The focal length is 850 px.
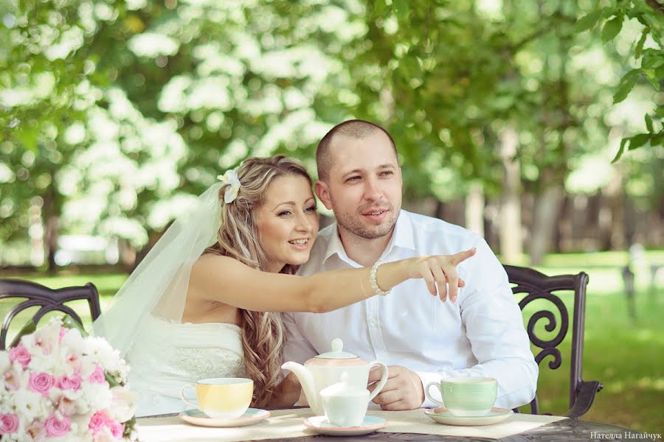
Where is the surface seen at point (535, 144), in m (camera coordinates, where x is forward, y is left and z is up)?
(13.87, -3.31, 1.25)

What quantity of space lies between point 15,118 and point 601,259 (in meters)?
32.7

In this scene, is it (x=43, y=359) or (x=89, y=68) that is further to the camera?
(x=89, y=68)

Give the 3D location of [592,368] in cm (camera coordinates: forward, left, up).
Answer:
(1078, -330, -187)

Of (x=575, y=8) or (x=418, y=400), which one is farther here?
(x=575, y=8)

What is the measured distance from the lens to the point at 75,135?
15102 millimetres

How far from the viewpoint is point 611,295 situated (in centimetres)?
2039

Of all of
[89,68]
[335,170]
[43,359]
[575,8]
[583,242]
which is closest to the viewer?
[43,359]

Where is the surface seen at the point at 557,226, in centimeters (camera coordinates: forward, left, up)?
(4403, -1164, -29)

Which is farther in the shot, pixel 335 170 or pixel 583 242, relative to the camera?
pixel 583 242

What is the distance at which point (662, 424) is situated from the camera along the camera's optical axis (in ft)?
26.0

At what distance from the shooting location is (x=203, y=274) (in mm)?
3908

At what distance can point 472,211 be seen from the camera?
96.6 ft

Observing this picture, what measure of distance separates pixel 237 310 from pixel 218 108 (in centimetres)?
1135

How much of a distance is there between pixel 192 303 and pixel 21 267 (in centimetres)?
3337

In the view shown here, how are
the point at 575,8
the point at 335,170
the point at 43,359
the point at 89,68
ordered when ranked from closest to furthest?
the point at 43,359
the point at 335,170
the point at 575,8
the point at 89,68

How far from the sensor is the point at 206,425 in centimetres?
286

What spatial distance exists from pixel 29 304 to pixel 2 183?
641 inches

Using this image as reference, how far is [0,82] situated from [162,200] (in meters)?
9.34

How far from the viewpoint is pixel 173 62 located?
1645 centimetres

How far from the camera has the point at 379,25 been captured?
7.53 meters

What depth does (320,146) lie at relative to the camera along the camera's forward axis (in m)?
4.14

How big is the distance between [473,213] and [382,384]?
27067 mm
